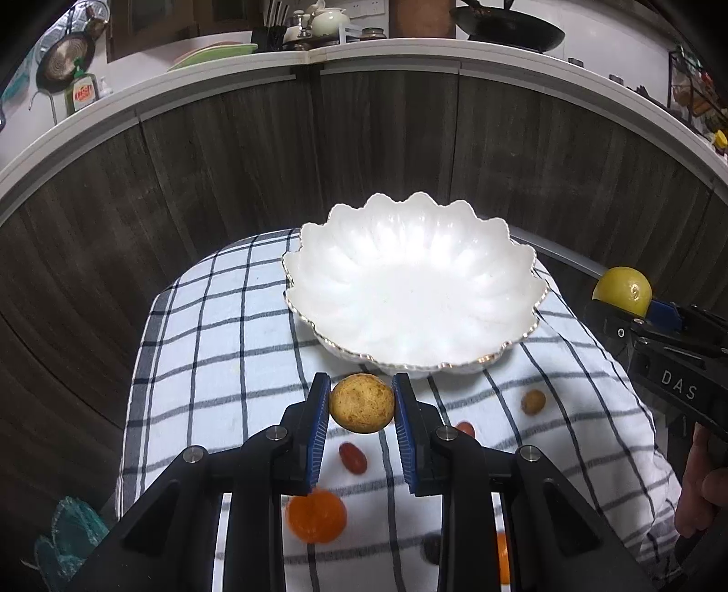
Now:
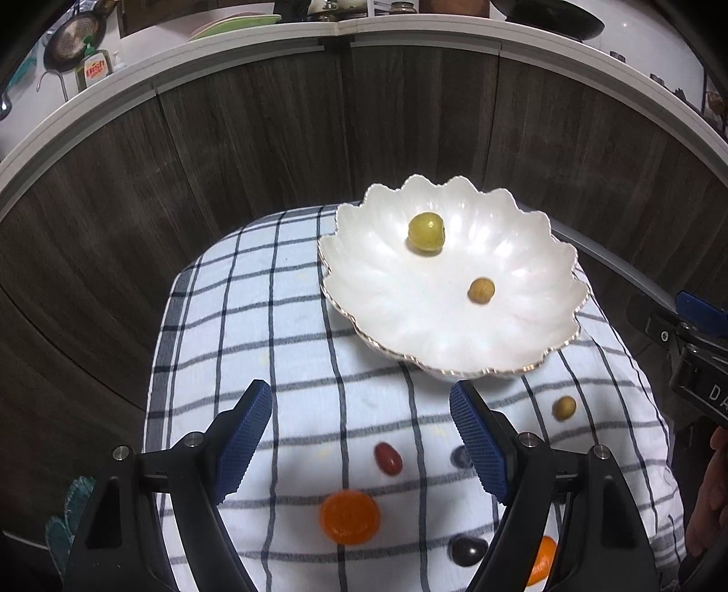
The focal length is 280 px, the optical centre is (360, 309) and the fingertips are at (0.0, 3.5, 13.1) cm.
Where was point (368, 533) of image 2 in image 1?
[336, 533]
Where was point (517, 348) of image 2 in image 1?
[477, 345]
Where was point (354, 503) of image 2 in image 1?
[321, 503]
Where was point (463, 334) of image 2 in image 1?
[424, 336]
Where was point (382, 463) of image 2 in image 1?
[348, 463]
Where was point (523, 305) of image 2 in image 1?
[484, 308]
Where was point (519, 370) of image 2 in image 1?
[475, 362]
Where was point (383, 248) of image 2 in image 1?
[346, 262]
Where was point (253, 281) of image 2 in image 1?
[226, 299]
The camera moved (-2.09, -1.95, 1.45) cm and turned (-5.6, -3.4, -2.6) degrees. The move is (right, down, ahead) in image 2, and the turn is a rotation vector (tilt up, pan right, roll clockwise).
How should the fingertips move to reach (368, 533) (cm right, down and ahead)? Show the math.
Match in image 1: (336, 533)
Lens distortion: too large to triangulate
Depth ≈ 14.7 cm
Right of the camera ≈ 0.6 cm
Down from the camera ≈ 15.4 cm
From the fingertips = (right, down, depth) - fingertips = (0.6, 15.4, 14.7) - (0.0, 3.5, 13.1) = (0.6, 11.9, 1.6) cm
Is that point where the fingertips would close? no
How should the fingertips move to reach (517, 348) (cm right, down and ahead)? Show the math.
Match in image 1: (477, 345)
Lens distortion: too large to triangulate
Depth ≈ 23.5 cm
Right of the camera ≈ 15.0 cm
Down from the camera ≈ 3.7 cm
From the fingertips = (right, down, depth) - fingertips = (15.0, 3.7, 23.5) - (0.0, 3.5, 13.1) = (15.0, 0.2, 10.4) cm
Is that point where the fingertips would close? no
